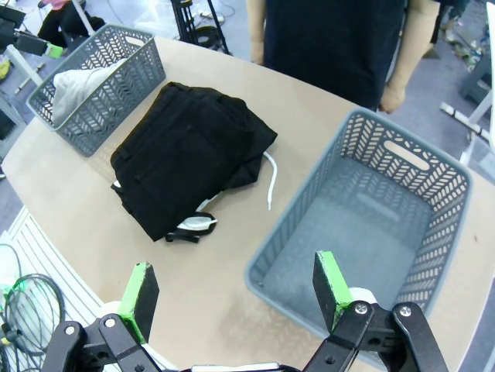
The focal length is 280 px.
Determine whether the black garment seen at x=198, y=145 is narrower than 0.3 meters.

Yep.

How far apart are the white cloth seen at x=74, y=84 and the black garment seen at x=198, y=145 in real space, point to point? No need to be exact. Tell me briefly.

Estimated: 0.35 meters.

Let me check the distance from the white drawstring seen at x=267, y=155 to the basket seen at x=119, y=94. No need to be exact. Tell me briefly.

Straight line: 0.34 meters.

